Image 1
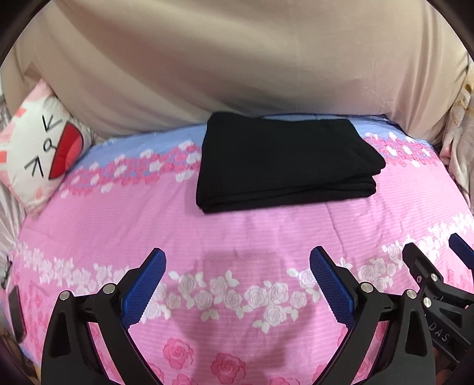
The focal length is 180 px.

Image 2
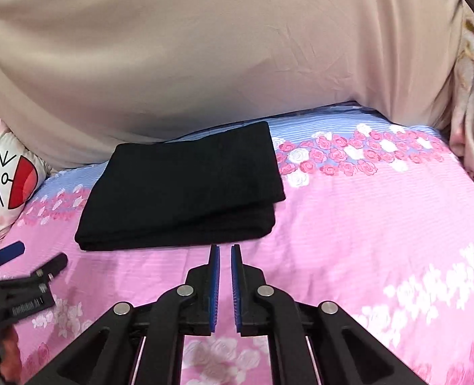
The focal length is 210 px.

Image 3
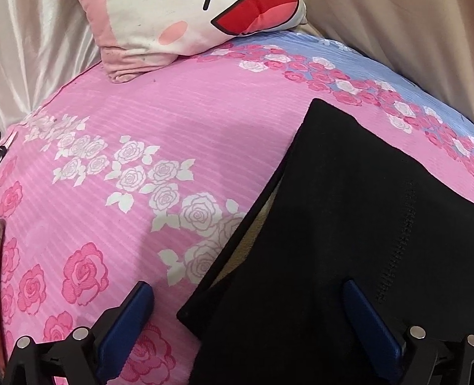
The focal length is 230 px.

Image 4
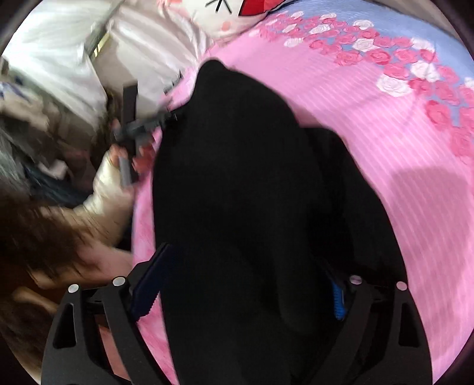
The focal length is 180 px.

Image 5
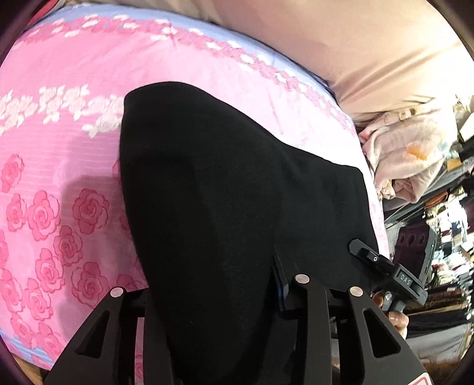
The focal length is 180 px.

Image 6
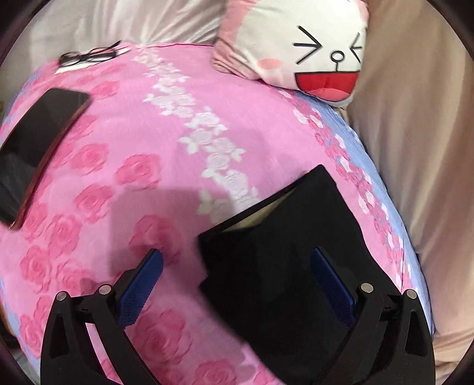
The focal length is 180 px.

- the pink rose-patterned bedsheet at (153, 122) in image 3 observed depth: 7.8 inches.
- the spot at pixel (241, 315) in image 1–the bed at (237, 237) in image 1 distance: 3.9 inches.
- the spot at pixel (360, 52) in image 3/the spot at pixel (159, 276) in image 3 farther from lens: The spot at pixel (360, 52) in image 3.
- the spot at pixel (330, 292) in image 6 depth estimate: 3.3 inches.
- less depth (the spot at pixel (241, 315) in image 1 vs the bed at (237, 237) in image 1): The spot at pixel (241, 315) in image 1.
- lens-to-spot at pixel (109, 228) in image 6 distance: 3.9 inches.
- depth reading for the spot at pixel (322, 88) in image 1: 12.6 inches.
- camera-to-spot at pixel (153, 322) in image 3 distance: 3.9 inches.
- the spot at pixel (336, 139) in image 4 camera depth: 4.7 inches.
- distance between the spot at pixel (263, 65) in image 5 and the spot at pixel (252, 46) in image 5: 3.8 inches.
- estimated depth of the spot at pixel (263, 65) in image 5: 14.3 inches.
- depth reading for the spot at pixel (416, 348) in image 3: 1.8 inches.
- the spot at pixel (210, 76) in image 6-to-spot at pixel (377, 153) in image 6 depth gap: 4.9 inches.
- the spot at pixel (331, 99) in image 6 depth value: 14.3 inches.
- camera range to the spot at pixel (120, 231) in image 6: 4.0 inches.
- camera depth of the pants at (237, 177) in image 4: 6.4 inches.
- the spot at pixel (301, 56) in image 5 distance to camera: 16.2 inches.
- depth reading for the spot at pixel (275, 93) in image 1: 13.4 inches.
